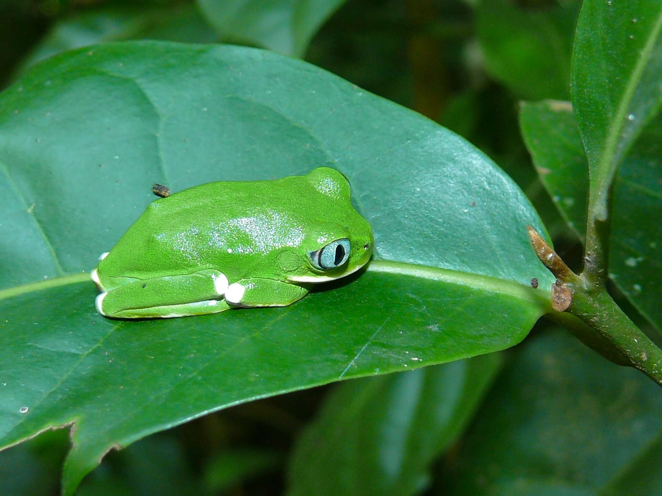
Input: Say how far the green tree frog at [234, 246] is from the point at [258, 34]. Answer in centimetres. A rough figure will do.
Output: 7
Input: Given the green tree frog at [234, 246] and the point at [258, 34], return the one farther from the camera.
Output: point at [258, 34]
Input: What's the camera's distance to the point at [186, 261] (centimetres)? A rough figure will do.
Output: 17
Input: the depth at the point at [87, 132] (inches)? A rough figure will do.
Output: 7
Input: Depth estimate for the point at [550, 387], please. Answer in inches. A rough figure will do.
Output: 9
